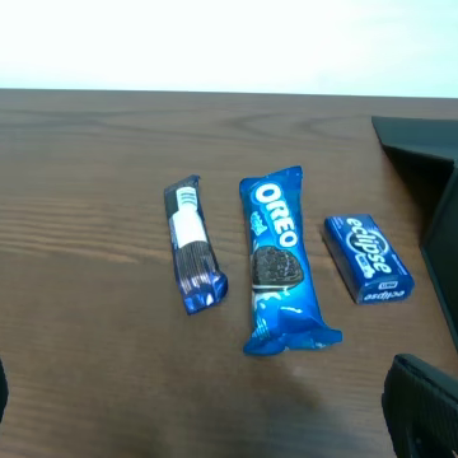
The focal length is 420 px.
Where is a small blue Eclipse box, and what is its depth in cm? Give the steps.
Pixel: (379, 280)
Endpoints: (340, 270), (389, 246)
Size in pixels = √((389 − 340)² + (270 − 246)²) = 55 px
Actual size ≈ 4.0 cm
Depth = focal length × actual size ÷ size in pixels = 420 × 4.0 ÷ 55 = 30.5 cm
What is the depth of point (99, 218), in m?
0.381
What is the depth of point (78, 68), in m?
0.614
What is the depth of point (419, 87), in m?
0.571
